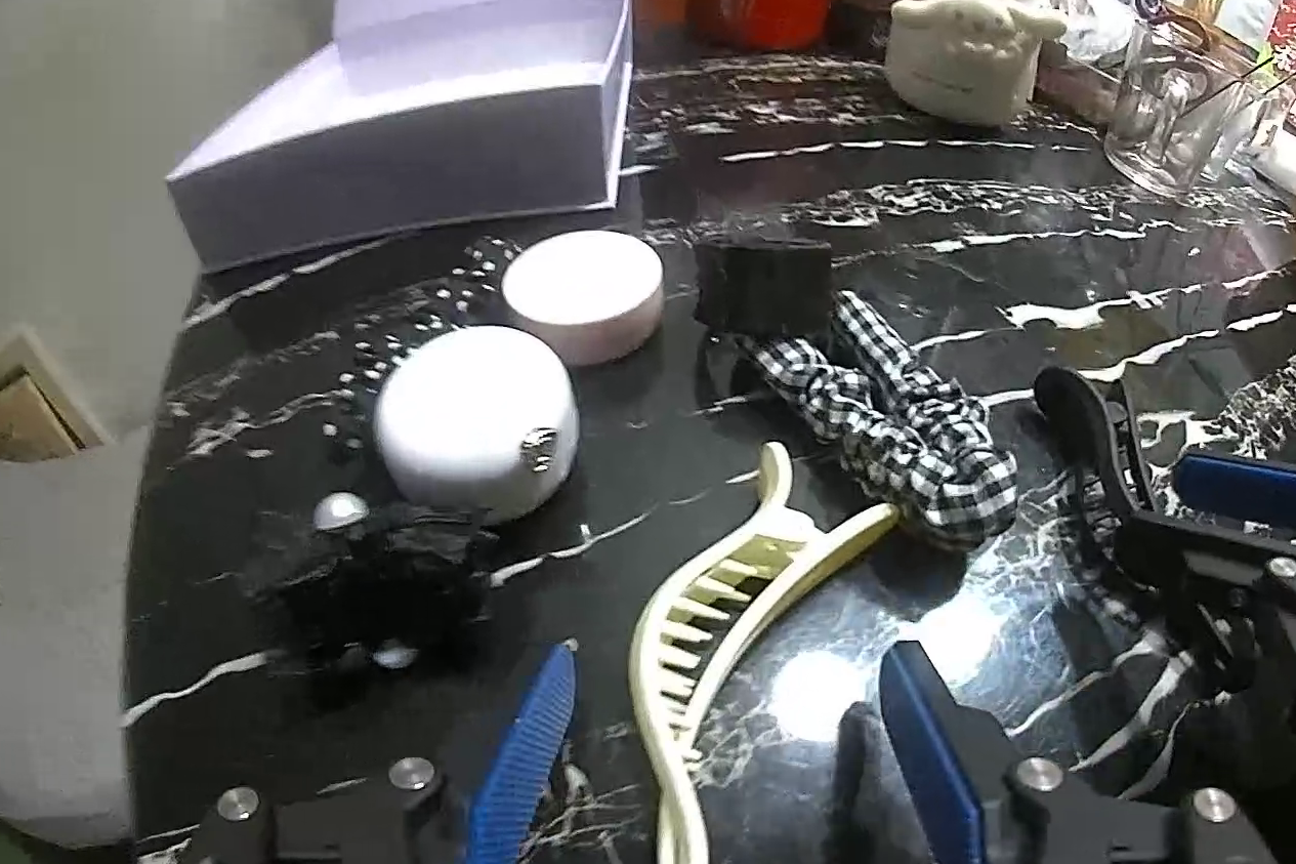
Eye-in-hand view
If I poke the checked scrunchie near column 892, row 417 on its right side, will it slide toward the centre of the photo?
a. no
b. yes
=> b.
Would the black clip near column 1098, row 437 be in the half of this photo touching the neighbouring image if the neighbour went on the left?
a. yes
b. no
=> b.
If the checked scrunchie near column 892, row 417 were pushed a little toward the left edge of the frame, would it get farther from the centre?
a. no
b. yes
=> a.
